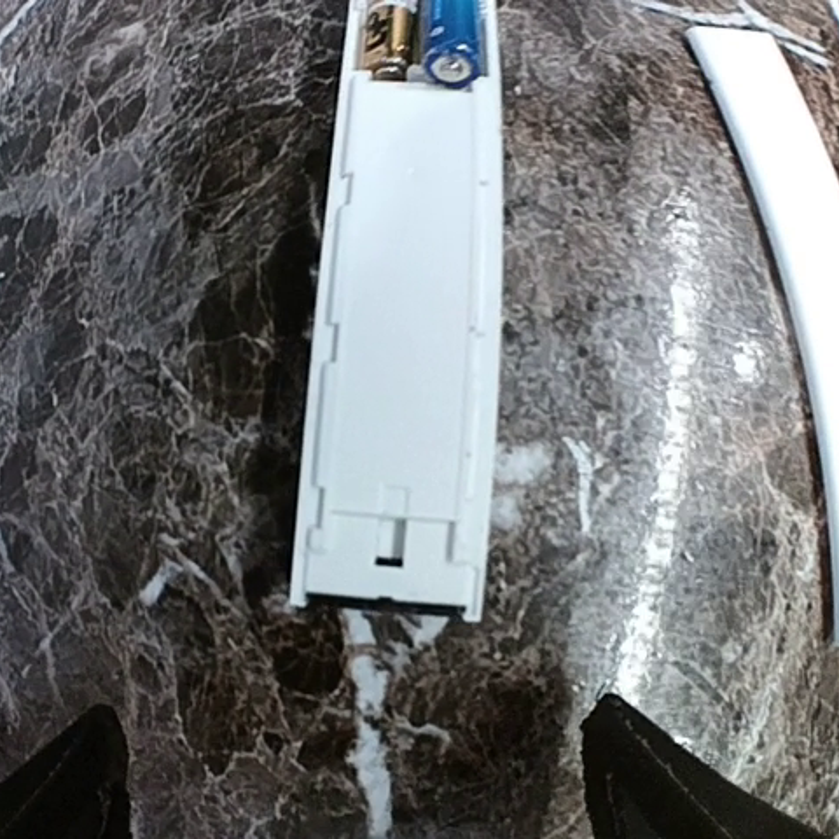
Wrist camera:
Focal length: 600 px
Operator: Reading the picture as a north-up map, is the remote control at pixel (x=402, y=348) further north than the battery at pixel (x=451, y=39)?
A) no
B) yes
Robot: A)
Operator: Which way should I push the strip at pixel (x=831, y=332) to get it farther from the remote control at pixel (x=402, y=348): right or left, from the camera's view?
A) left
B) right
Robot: B)
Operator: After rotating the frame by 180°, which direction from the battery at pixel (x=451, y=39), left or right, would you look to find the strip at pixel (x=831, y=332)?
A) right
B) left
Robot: B)
